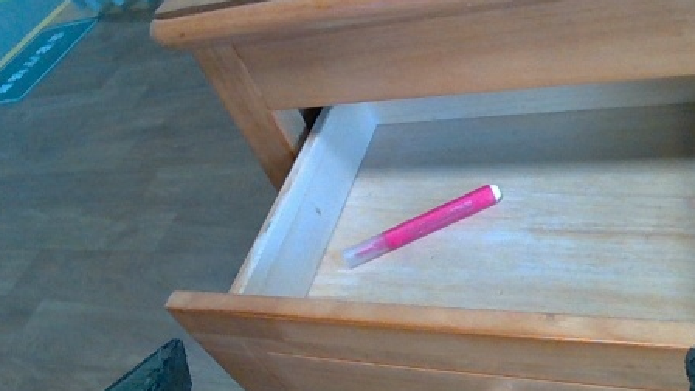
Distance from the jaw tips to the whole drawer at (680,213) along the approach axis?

294 millimeters

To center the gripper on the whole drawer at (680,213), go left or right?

Right

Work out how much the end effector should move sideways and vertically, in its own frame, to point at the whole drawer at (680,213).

Right: 199 millimeters and down: 141 millimeters

